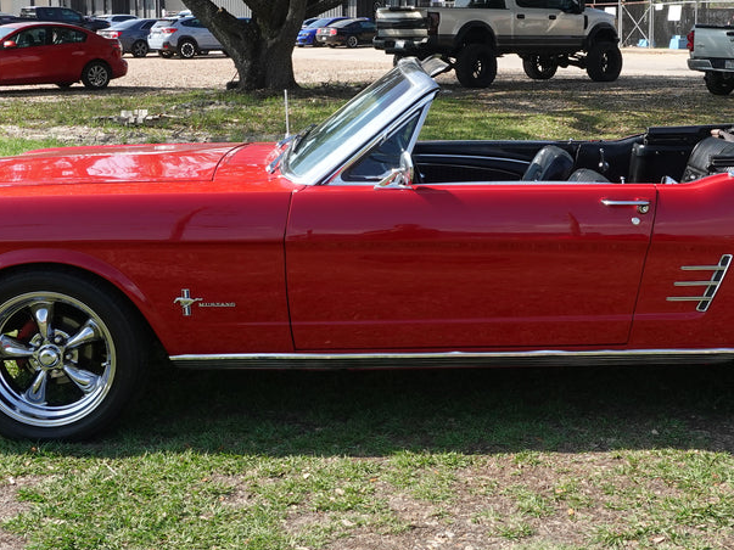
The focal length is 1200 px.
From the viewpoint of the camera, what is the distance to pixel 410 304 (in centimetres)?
452

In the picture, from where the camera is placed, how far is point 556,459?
14.7ft

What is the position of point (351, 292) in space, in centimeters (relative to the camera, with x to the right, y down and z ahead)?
(-5, 6, 451)

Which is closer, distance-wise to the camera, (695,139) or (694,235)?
(694,235)

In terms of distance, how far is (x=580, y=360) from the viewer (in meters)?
4.60

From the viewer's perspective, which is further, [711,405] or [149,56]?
[149,56]

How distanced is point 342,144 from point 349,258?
53 centimetres

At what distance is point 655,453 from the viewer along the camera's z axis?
178 inches

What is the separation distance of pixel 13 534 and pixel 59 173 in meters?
1.65

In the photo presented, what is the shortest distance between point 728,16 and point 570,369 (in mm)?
37610

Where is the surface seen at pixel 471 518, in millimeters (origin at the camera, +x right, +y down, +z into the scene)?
(350, 803, 4020)

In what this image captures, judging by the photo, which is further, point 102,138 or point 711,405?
point 102,138

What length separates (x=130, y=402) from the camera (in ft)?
15.4

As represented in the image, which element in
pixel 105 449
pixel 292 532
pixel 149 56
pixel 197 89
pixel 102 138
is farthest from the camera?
pixel 149 56

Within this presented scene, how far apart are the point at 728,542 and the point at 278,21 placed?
20427mm

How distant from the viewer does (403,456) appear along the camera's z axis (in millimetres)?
4552

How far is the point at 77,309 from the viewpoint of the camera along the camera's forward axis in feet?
15.3

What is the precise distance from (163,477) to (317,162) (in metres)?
1.32

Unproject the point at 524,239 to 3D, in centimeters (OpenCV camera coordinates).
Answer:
(59, -13, 445)

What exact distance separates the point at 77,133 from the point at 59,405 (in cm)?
1249

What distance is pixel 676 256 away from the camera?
175 inches

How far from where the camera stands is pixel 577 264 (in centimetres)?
446

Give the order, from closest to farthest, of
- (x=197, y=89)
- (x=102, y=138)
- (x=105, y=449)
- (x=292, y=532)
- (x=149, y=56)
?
1. (x=292, y=532)
2. (x=105, y=449)
3. (x=102, y=138)
4. (x=197, y=89)
5. (x=149, y=56)
